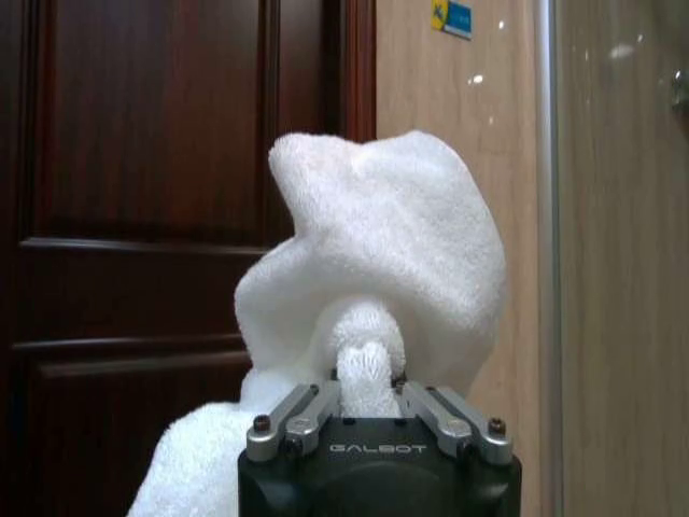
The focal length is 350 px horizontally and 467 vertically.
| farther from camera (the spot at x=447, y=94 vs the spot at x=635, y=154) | spot at x=635, y=154 |
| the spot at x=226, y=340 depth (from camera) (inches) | 29.3 |
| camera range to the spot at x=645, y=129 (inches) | 44.9 |
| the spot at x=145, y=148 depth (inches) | 27.5 |
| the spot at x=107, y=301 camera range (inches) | 26.2 |
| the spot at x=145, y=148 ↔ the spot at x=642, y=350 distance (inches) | 56.6 |
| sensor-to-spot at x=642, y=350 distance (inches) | 43.5 |
